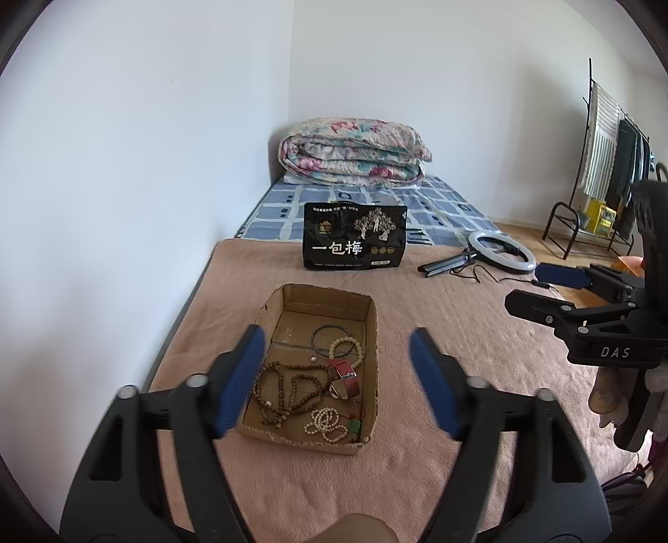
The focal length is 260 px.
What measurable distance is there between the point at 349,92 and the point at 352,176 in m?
0.670

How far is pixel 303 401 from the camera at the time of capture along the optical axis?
31.4cm

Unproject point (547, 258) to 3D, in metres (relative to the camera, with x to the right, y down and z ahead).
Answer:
(1.532, -0.034, 1.391)

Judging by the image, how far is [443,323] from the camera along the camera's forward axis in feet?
1.521

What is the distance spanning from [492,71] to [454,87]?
14.93 inches

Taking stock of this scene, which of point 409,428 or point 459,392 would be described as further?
point 409,428

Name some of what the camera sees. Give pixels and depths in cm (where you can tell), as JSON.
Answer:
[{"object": "white bead necklace", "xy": [326, 422]}, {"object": "red watch", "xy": [344, 378], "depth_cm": 30.0}, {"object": "dark ring bangle", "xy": [329, 334]}, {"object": "open cardboard box", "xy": [370, 334]}, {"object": "folded floral quilt", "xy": [355, 150], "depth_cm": 113.7}, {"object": "black snack bag", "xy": [355, 235], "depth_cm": 57.2}]

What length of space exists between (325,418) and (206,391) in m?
0.279

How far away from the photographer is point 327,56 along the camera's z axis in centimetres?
121.7

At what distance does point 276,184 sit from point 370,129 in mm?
528

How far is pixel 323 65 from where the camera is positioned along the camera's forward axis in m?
1.254

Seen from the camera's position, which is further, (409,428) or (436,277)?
(436,277)

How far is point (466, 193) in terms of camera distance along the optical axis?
67.84 inches

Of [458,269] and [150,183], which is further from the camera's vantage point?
[458,269]

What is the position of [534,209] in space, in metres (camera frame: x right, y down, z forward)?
(1.789, -0.483, 1.758)

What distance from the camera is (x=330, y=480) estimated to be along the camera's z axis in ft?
0.752

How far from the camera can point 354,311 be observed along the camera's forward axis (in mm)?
451

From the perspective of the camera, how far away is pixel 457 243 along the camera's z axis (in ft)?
2.566
